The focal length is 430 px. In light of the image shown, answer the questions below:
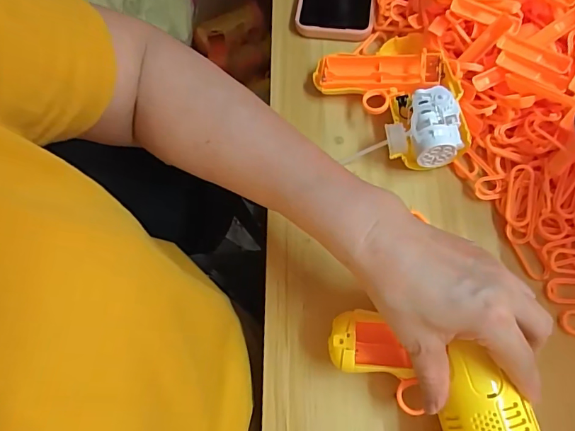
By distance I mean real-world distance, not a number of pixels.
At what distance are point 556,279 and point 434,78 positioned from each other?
0.203 metres

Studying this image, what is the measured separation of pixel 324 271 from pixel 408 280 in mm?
126

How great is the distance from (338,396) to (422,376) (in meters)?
0.082

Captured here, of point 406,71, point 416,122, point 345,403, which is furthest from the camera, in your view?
point 406,71

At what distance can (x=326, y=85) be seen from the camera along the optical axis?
16.18 inches

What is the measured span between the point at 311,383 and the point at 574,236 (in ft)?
0.801

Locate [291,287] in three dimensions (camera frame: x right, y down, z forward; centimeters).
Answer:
(0.6, 6.0, 35.6)

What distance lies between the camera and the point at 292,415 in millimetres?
318

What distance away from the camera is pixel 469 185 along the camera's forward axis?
1.208 ft

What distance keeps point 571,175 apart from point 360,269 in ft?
0.752

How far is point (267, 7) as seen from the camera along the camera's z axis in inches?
32.72

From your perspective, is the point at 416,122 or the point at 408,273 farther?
the point at 416,122

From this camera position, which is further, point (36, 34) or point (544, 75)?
point (544, 75)

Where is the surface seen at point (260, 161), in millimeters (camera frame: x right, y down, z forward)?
(-14, -34, 282)

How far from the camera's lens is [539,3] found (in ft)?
1.152

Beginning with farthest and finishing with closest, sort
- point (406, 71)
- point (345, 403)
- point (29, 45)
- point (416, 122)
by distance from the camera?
point (406, 71) > point (416, 122) > point (345, 403) > point (29, 45)

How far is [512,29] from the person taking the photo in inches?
13.93

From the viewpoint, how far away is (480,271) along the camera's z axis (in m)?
0.234

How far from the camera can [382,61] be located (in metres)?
0.402

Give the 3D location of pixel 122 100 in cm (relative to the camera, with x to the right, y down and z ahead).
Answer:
(-10.5, -7.4, 30.2)

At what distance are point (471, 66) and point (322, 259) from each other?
217 mm

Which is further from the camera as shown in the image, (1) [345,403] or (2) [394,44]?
(2) [394,44]

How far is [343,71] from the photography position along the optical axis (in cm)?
41.4
